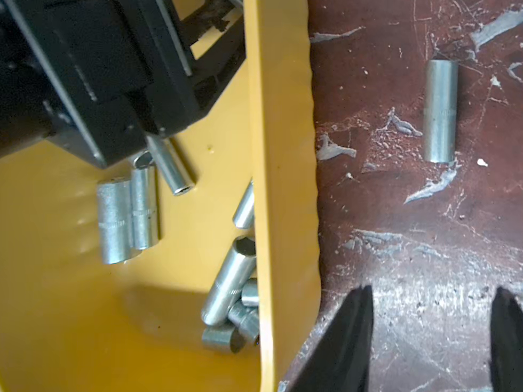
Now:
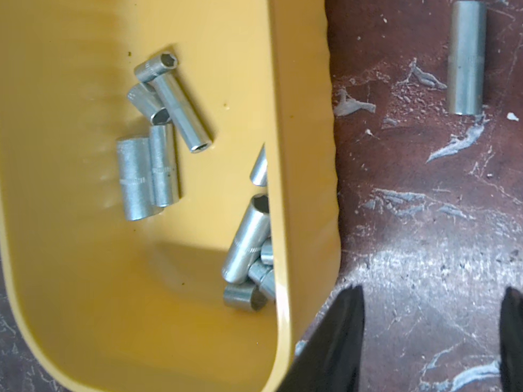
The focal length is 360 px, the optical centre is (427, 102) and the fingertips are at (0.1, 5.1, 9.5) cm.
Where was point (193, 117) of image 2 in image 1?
[177, 161]
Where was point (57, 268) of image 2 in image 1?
[30, 316]
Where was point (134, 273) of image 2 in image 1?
[107, 317]
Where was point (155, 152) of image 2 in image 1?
[136, 195]
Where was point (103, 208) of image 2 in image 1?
[78, 253]
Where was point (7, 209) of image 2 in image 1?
out of view
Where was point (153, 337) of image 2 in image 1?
[127, 383]
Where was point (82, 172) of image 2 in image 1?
[59, 218]
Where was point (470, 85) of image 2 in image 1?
[444, 135]
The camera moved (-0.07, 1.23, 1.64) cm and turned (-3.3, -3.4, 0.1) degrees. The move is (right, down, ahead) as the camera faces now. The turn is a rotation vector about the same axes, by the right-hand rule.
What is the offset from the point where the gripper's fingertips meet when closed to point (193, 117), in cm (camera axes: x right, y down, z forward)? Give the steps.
In image 1: (177, 161)
Lens distortion: small, but non-square pixels can throw off triangulation
Estimated depth ≈ 21.2 cm
Right of the camera = (x - centre x) × depth / focal length = (193 - 427) × 21.2 / 360 = -13.8 cm
Down from the camera = (y - centre y) × depth / focal length = (117 - 102) × 21.2 / 360 = 0.9 cm
From the fingertips = (right, down, depth) - fingertips = (-13.8, 0.9, 21.2) - (0.1, 5.1, 9.5) = (-13.9, -4.2, 11.7) cm
Would closing now pinch that exact spot? no
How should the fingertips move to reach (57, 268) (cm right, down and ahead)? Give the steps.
In image 1: (30, 316)
Lens distortion: small
With the camera's turn undone = (30, 316) rotated by (3.3, 3.4, -0.1) degrees = (86, 278)
Parallax in x = 86 - 57 = 29 px
Pixels from centre = 86 - 427 = -341 px
Depth = (focal length × move right - pixels from centre × move ahead) / parallax = (360 × (-0.07) - (-341) × 1.64) / 29 = (-25.2 - (-559.24)) / 29 = 534.04 / 29 = 18.4 cm
Right of the camera ≈ -18.9 cm
Down from the camera ≈ 7.9 cm
From the fingertips = (right, down, depth) - fingertips = (-18.9, 7.9, 18.4) - (0.1, 5.1, 9.5) = (-19.0, 2.8, 8.9) cm
Would closing now pinch that exact spot? no
